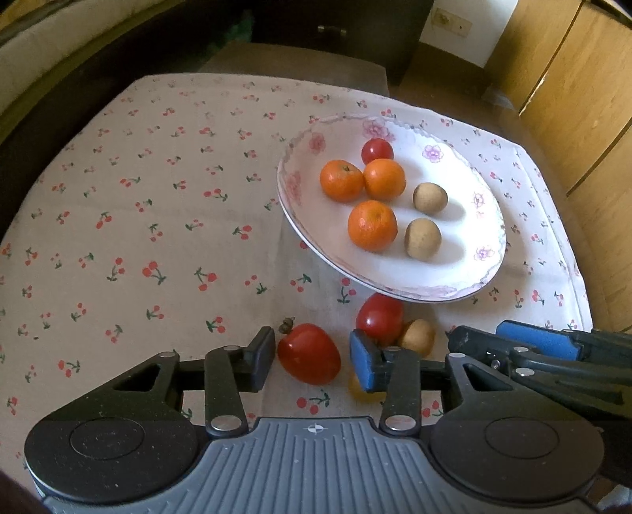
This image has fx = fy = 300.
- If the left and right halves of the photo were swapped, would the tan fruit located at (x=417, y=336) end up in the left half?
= yes
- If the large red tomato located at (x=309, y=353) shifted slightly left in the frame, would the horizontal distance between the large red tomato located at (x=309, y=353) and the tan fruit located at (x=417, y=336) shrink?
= no
